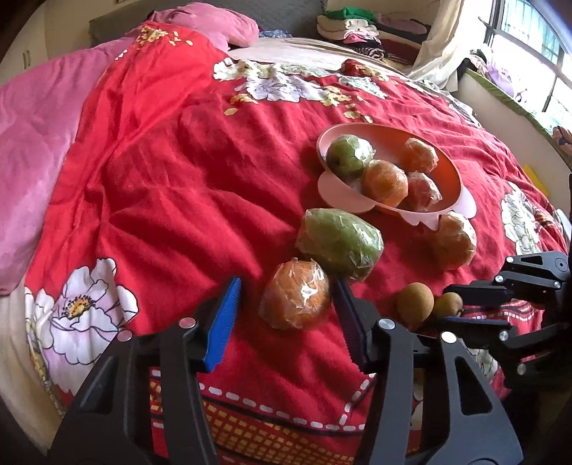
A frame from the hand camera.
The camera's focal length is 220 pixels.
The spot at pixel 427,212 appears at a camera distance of 6.4 in.
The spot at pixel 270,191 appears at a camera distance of 6.5 in.
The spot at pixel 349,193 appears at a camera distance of 6.3 in.
